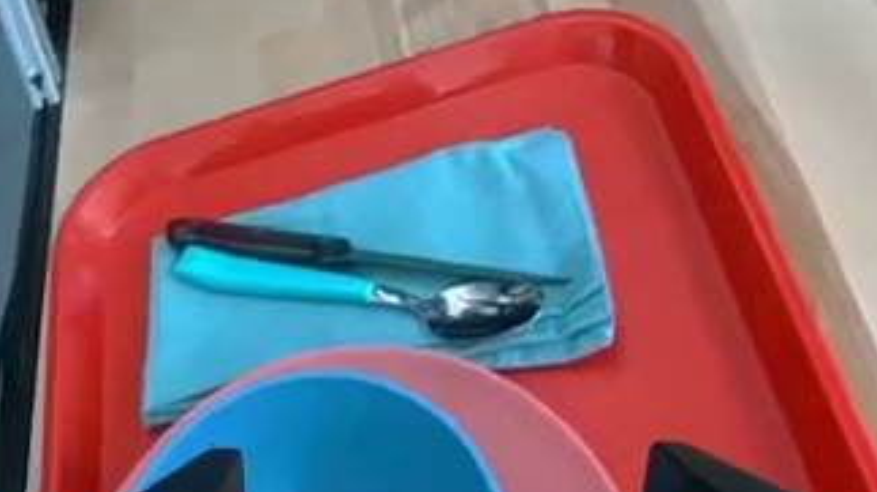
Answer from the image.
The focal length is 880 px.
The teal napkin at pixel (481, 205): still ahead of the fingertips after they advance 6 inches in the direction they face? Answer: Yes
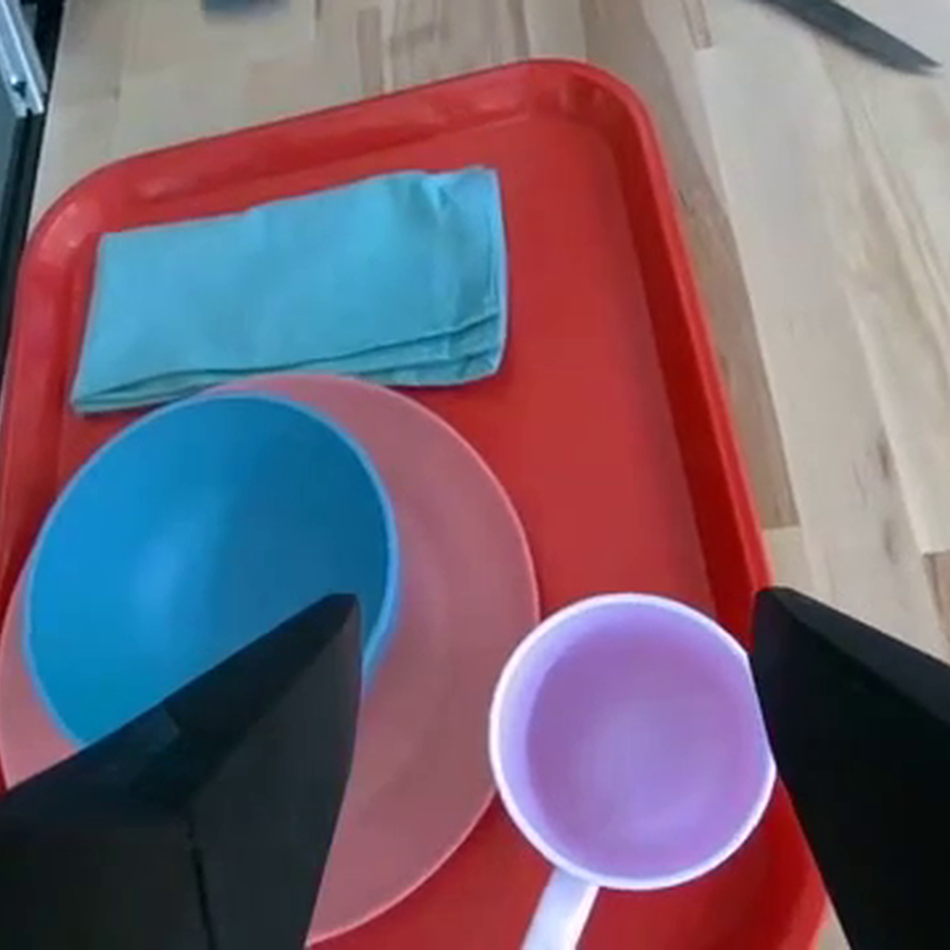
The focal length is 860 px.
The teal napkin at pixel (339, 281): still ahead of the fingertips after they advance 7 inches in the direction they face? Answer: Yes
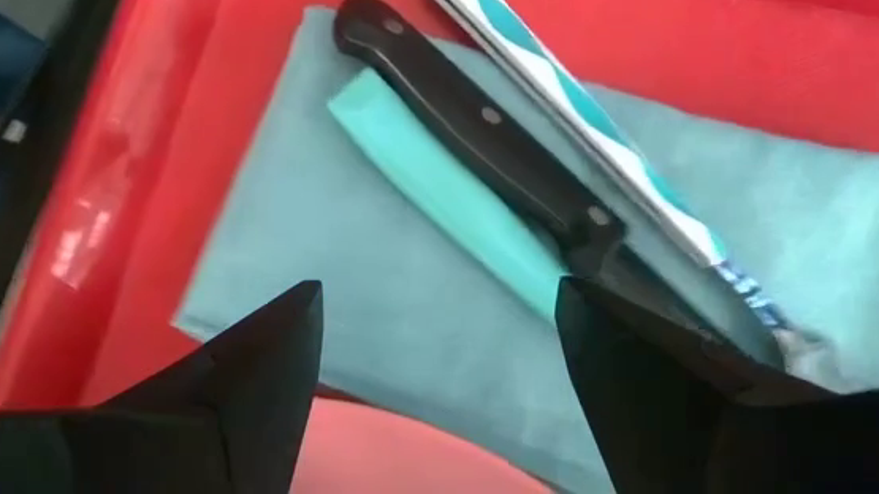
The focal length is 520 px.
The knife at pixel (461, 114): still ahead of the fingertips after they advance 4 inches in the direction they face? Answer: No
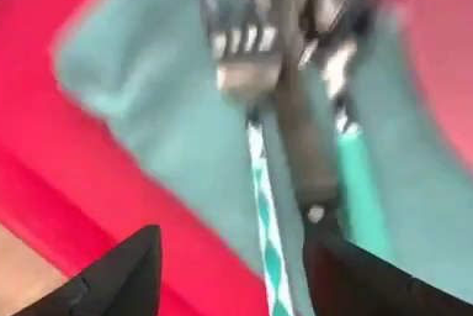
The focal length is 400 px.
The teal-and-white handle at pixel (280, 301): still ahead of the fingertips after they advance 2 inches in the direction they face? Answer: Yes
